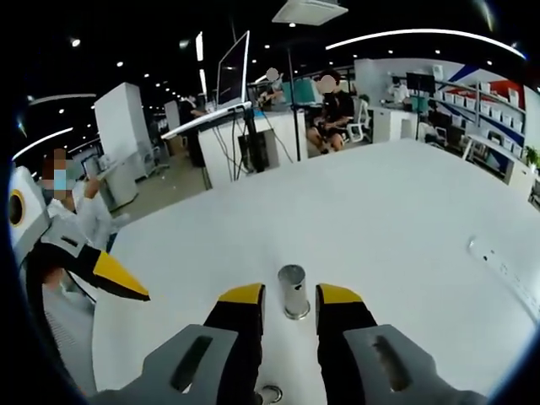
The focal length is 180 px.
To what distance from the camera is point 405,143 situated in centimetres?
58.9

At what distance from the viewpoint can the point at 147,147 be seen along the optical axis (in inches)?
118.67

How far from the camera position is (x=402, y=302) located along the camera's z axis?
0.13 metres

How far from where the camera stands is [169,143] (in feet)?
11.89

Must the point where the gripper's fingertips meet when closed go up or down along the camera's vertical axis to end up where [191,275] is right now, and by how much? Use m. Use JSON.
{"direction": "down", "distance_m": 0.028}

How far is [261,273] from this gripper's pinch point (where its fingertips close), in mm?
79

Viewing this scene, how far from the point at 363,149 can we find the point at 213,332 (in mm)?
612

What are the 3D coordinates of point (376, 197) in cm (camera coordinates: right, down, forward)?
(17.5, -1.6, 29.5)

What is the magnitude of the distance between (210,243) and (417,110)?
3813mm

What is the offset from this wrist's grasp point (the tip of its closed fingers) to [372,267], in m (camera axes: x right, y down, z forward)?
(0.102, 0.008, 0.055)

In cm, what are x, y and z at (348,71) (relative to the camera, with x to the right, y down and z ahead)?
(188.0, -372.1, 363.7)

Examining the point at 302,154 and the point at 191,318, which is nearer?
the point at 191,318

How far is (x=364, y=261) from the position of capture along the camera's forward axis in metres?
0.19

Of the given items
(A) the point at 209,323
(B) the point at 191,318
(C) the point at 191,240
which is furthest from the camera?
(C) the point at 191,240

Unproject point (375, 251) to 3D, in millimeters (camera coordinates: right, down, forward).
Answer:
(118, 57, 198)

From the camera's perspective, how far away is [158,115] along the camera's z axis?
314.6 centimetres

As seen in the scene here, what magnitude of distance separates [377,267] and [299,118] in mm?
1911

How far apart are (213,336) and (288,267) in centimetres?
7.9

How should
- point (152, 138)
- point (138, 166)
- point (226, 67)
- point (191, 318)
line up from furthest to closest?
point (152, 138) → point (138, 166) → point (226, 67) → point (191, 318)

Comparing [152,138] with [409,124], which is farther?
[152,138]

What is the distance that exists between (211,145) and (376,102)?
4444mm

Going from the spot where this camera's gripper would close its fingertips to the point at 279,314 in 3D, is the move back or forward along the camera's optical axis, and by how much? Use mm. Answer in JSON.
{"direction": "forward", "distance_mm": 27}

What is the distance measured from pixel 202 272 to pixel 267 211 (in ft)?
0.48

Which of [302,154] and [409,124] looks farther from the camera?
[409,124]

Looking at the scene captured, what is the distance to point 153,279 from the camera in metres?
0.19

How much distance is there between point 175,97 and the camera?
317.2cm

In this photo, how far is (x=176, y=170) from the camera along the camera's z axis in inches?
123.02
